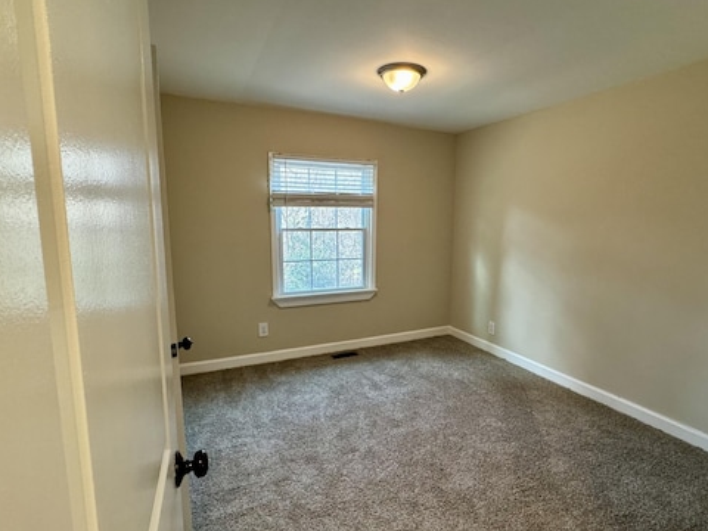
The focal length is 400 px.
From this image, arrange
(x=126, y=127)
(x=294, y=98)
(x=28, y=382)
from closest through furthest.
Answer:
(x=28, y=382) → (x=126, y=127) → (x=294, y=98)

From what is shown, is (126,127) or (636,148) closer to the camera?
(126,127)

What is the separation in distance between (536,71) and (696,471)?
2.48 m

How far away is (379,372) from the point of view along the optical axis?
11.3 feet

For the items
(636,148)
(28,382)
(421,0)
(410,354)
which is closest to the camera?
(28,382)

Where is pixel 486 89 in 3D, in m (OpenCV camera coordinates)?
(0.94, -1.24, 2.80)

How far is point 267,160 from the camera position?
3.55 meters

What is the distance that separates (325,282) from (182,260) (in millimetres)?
1269

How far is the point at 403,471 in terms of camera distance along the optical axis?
211 centimetres

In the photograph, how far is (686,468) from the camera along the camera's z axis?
80.1 inches

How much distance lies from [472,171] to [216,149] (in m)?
2.44

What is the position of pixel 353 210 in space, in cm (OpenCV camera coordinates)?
(1, -54, 396)

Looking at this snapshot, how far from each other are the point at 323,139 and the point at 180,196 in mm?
1324

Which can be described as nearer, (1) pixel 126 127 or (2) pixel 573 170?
(1) pixel 126 127

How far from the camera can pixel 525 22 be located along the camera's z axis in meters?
1.87

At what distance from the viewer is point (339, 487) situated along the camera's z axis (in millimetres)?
2008

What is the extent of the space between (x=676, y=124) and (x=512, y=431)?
7.04 feet

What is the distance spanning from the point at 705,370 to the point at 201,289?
3.62 metres

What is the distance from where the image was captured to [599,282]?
282 centimetres

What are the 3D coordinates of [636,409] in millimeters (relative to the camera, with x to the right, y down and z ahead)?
(1944, 989, 2575)

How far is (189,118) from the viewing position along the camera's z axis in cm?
330

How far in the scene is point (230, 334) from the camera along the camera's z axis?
3.60 meters

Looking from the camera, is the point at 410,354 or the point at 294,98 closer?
the point at 294,98
